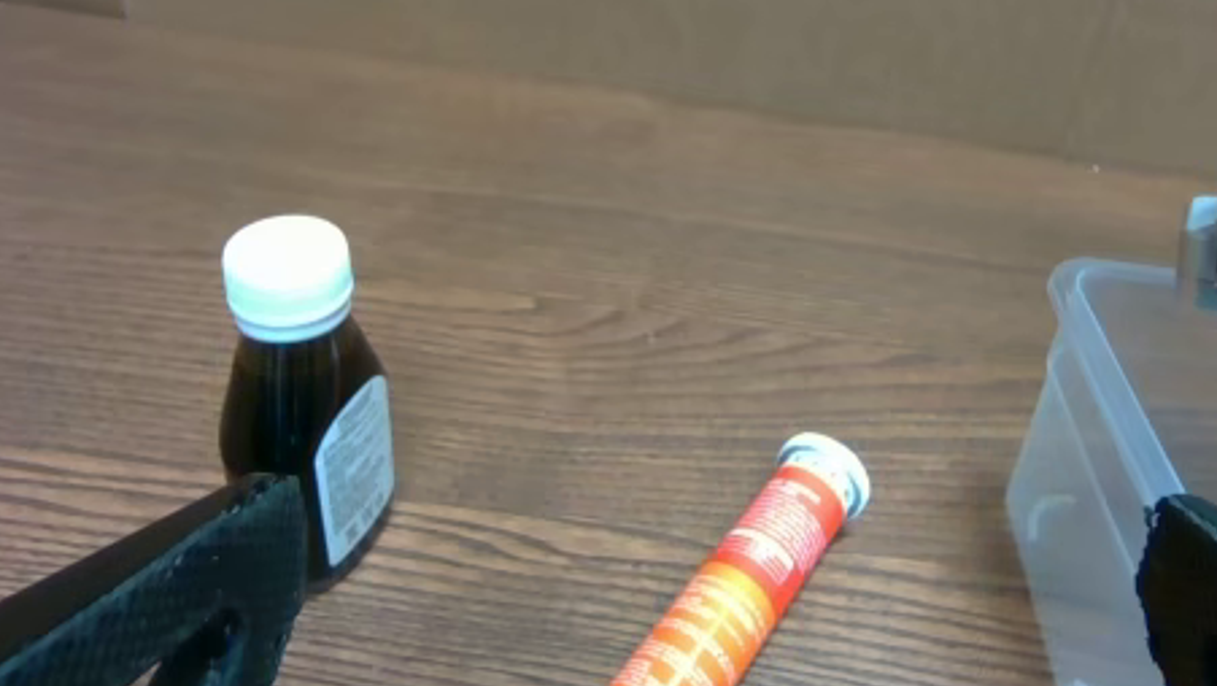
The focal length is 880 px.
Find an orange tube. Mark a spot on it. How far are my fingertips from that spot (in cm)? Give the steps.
Where the fingertips would meet: pixel (712, 527), depth ≈ 9.5 cm
Orange tube: pixel (697, 654), depth ≈ 22.8 cm
Ahead = object depth − fingertip depth = 22.8 − 9.5 = 13.3 cm
Right of the fingertips ≈ -0.5 cm
Down from the fingertips ≈ 8.0 cm
Distance = √(ahead² + right² + down²) = √(13.3² + (-0.5)² + 8.0²) = 15.5 cm
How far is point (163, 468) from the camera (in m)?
0.29
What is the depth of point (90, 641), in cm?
6.4
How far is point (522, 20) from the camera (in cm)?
59.5
